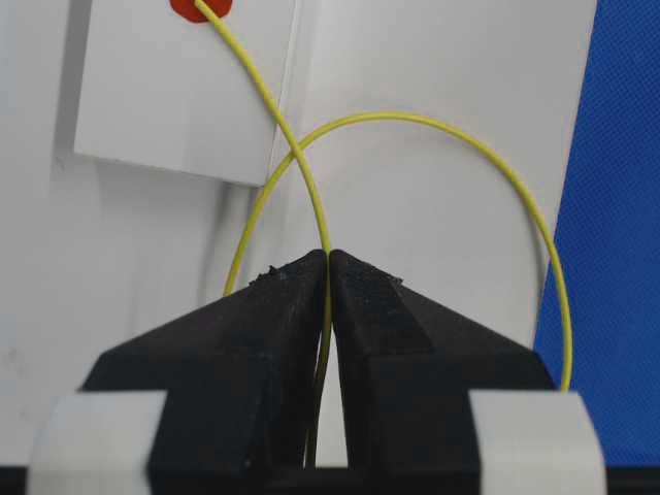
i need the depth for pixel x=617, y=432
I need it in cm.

Roughly 21.5 centimetres.

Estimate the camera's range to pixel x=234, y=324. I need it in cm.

Roughly 9.2 centimetres.

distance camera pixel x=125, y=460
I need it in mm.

Roughly 62 millimetres.

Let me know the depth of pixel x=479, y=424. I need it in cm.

Roughly 6.7 centimetres.

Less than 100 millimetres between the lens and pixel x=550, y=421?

Yes.

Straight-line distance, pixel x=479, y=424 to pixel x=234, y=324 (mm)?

Roughly 39 millimetres.

